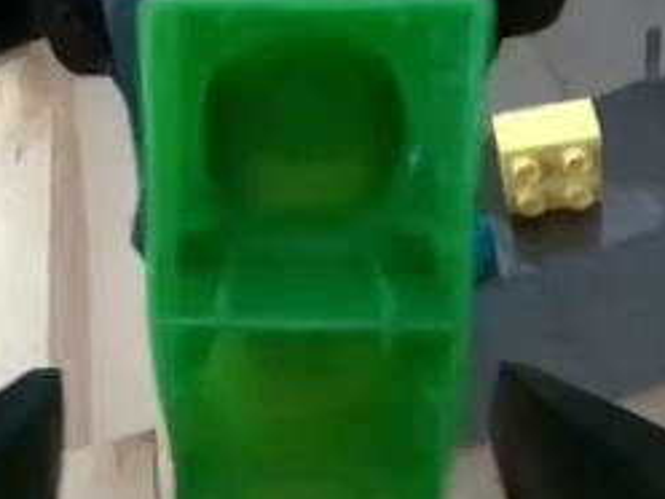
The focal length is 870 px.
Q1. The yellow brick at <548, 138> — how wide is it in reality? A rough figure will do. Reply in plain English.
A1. Width-wise, the yellow brick at <548, 138> comes in at 31 millimeters.

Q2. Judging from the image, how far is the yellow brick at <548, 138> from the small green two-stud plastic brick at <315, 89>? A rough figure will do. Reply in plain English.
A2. A string stretched from the yellow brick at <548, 138> to the small green two-stud plastic brick at <315, 89> would measure 217 millimeters.

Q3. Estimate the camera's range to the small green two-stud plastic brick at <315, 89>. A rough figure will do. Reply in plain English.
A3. The small green two-stud plastic brick at <315, 89> appears at a camera distance of 91 millimeters.

